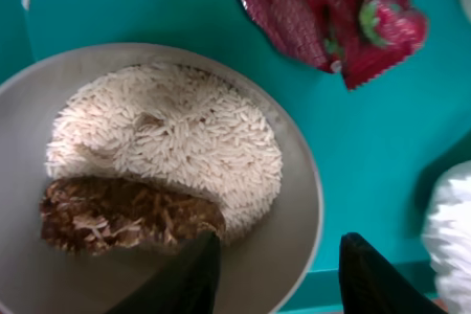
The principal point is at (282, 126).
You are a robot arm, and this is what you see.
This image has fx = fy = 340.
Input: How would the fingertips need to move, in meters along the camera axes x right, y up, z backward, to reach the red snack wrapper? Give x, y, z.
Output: (0.016, 0.076, -0.018)
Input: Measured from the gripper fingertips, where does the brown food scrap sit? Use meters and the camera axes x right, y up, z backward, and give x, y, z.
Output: (-0.068, 0.000, -0.037)
